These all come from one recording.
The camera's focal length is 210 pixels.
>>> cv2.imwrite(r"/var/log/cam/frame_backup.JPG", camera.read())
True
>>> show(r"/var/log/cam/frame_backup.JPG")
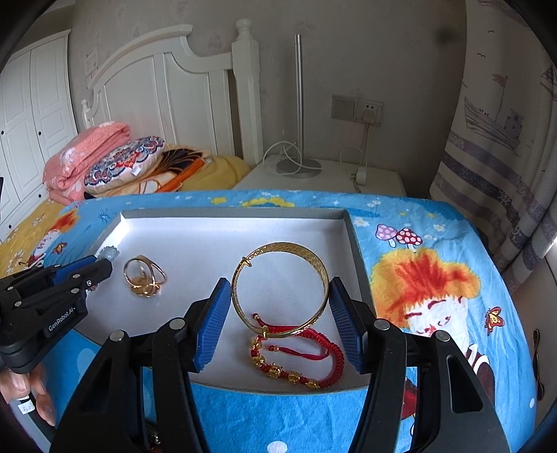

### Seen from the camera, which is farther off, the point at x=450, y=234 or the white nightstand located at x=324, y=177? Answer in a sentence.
The farther one is the white nightstand located at x=324, y=177.

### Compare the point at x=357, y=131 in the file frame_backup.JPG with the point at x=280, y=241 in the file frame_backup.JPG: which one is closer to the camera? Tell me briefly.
Looks like the point at x=280, y=241 in the file frame_backup.JPG.

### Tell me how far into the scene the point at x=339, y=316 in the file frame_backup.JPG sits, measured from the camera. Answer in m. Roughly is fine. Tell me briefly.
Somewhere near 0.09 metres.

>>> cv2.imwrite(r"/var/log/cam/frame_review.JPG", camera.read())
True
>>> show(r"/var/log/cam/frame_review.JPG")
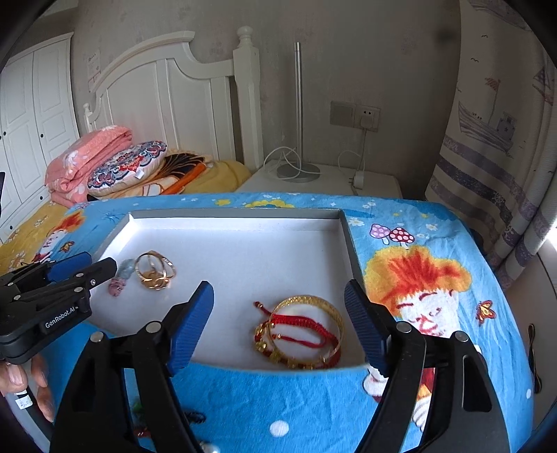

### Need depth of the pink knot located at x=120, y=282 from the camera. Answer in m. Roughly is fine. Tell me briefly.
Somewhere near 0.18 metres.

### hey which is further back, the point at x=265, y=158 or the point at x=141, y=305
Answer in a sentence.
It's the point at x=265, y=158.

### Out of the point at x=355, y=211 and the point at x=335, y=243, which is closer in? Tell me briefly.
The point at x=335, y=243, it seems.

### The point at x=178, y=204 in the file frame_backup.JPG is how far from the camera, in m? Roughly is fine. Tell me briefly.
0.28 metres or so.

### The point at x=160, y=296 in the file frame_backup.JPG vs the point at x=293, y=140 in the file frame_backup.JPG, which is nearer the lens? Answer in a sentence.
It's the point at x=160, y=296 in the file frame_backup.JPG.

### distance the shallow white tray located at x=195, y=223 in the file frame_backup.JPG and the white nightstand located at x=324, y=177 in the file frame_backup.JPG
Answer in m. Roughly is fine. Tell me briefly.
Straight line: 0.49 metres.

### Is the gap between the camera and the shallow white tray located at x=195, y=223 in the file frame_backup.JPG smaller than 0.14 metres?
No

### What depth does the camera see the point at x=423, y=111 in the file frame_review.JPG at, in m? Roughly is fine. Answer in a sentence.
I'd estimate 0.53 metres.

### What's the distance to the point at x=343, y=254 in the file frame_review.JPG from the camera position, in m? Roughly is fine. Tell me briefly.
0.21 metres from the camera.

